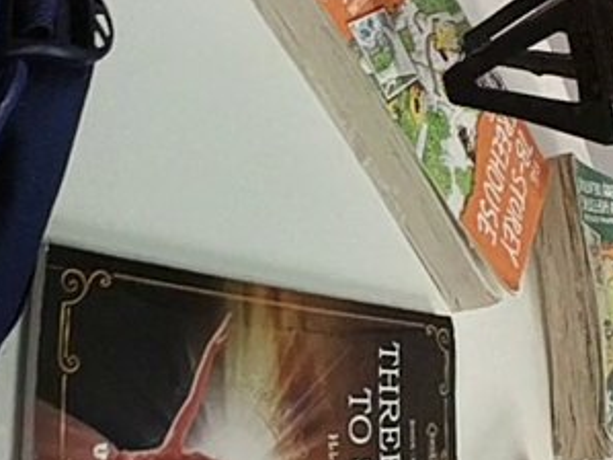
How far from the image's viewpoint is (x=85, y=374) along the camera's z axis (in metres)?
0.204

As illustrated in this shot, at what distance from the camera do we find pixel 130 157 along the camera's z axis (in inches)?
9.52

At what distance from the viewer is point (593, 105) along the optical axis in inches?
10.87

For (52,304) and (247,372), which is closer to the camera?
(52,304)

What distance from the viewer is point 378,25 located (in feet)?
1.040

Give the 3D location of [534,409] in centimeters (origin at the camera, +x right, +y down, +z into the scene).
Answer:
(13.8, 10.9, 40.1)

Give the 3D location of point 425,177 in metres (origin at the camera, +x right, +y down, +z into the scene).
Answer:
(0.055, -0.024, 0.317)

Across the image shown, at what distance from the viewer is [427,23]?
1.161ft

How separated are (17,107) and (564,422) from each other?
1.217 ft

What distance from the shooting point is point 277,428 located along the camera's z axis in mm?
252

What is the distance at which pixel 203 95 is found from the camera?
0.890 feet

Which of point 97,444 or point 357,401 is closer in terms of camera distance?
point 97,444

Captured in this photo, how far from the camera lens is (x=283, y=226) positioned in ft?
0.939

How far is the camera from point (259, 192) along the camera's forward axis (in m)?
0.281

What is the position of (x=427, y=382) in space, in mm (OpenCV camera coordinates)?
(56, 71, 317)

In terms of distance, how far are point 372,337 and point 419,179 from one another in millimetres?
76

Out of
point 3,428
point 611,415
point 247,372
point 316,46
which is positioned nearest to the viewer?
point 3,428

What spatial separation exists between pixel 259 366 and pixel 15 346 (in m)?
0.091

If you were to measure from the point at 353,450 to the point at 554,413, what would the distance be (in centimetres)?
19.7

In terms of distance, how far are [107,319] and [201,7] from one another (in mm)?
140

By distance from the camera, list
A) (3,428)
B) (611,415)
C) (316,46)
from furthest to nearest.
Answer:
(611,415) > (316,46) > (3,428)

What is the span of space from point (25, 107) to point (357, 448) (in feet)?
0.619
